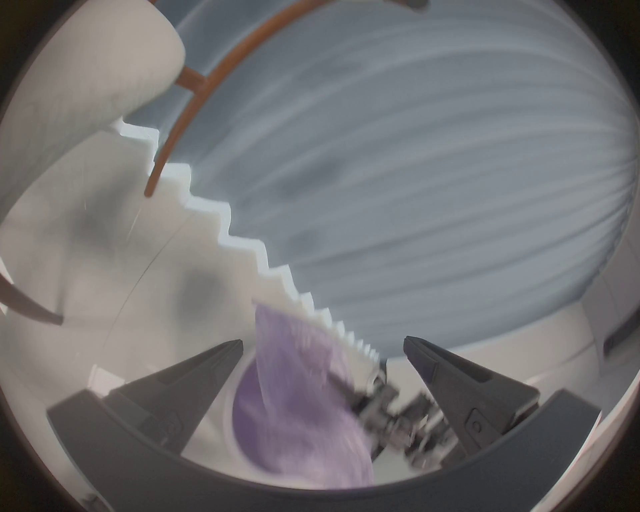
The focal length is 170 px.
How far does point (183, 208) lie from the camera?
0.473m

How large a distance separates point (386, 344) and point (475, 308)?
0.828 metres

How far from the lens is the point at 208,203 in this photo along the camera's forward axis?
553mm

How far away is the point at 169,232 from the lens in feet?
1.375

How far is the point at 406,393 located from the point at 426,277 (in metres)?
1.684

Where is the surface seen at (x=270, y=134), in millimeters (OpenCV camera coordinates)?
(-113, -282, 340)

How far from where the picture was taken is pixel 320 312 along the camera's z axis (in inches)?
41.34

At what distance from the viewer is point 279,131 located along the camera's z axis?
1.114 feet

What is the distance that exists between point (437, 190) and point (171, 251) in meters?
0.811

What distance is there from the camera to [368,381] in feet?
4.582

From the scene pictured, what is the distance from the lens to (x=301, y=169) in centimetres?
46.9

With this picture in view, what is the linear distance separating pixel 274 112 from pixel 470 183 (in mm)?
555

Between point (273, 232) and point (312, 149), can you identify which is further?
point (273, 232)

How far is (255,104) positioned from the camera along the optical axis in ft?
1.138

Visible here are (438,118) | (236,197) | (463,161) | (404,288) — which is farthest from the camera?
(404,288)

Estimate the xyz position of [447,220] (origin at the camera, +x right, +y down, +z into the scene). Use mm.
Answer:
(380, -106, 438)

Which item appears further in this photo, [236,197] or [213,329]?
[236,197]

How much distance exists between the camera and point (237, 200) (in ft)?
1.917

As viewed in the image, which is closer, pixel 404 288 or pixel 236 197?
pixel 236 197

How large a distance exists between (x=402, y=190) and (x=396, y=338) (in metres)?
1.203

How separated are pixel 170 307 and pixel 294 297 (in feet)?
1.916

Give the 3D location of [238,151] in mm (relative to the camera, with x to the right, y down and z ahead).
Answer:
(-204, -264, 369)

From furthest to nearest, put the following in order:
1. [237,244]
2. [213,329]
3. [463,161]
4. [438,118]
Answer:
[237,244] → [213,329] → [463,161] → [438,118]
